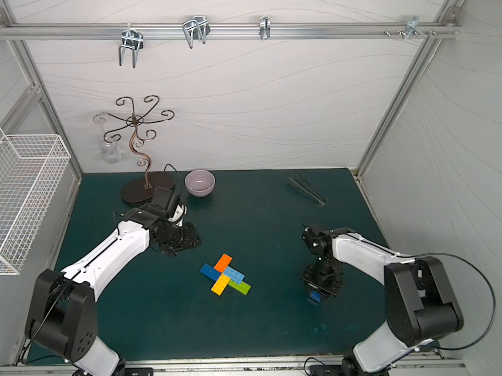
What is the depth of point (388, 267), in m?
0.50
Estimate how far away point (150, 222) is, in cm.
61.4
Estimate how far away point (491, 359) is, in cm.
71.4
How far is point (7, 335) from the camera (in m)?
0.82
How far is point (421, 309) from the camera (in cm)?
47.0
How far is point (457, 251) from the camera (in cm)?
79.3
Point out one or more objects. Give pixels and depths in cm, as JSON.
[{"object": "dark blue lego brick", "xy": [206, 269], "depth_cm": 94.1}, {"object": "lime green lego brick", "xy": [244, 288], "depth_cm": 91.3}, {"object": "pink bowl", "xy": [199, 183], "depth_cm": 115.4}, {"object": "white wire basket", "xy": [19, 178], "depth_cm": 77.7}, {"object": "small glass bottle", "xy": [110, 151], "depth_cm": 100.5}, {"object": "brown metal jewelry stand", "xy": [137, 192], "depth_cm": 114.3}]
